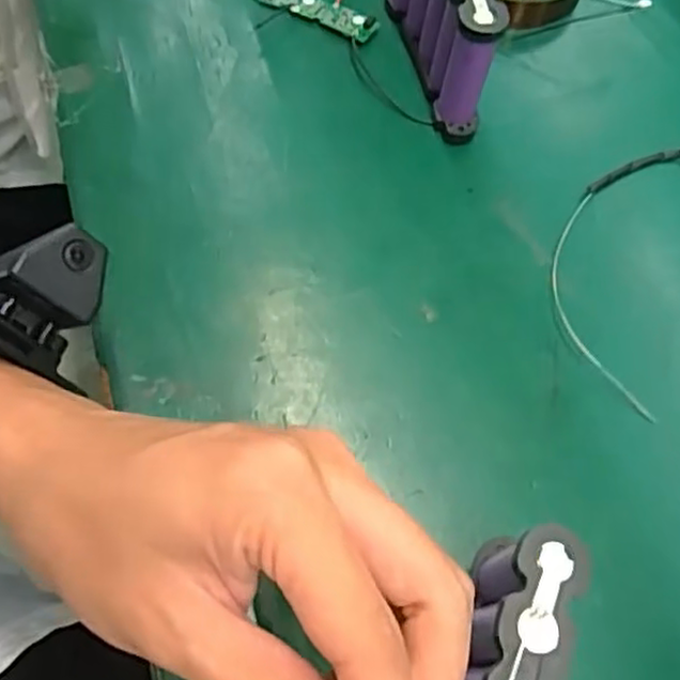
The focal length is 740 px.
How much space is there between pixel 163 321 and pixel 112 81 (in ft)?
0.511

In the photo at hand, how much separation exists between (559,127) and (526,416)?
194 millimetres

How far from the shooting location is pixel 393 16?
44.9 centimetres

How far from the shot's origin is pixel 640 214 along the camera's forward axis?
1.294 feet

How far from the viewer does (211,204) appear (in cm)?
38.7

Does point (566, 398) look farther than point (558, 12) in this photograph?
No

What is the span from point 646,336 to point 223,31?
29.6cm

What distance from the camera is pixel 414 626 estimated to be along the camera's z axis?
0.618 ft

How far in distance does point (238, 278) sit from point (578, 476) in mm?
186

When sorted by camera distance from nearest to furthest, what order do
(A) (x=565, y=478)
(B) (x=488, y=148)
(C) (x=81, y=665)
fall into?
1. (A) (x=565, y=478)
2. (C) (x=81, y=665)
3. (B) (x=488, y=148)

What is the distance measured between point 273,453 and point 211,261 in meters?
0.210

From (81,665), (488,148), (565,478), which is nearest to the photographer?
(565,478)

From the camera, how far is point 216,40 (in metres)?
0.430

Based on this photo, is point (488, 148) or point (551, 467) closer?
point (551, 467)

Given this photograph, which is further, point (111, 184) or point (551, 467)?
point (111, 184)

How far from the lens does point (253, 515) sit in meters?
0.178

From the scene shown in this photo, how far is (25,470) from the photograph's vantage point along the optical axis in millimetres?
209

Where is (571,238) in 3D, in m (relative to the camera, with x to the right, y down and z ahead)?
(0.122, -0.055, 0.385)

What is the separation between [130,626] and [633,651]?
0.218 m

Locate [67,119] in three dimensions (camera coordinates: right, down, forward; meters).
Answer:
(-0.148, -0.122, 0.395)

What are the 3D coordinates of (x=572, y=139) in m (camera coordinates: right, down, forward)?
(0.142, -0.124, 0.439)

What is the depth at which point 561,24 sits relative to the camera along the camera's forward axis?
0.449m

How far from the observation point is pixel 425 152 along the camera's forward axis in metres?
0.406
